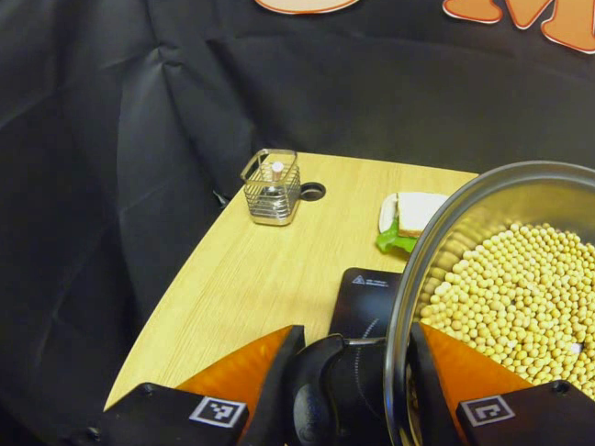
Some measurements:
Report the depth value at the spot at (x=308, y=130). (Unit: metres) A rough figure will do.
0.71m
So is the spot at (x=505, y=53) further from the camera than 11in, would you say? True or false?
true
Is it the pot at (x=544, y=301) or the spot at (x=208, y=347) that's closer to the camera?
the pot at (x=544, y=301)
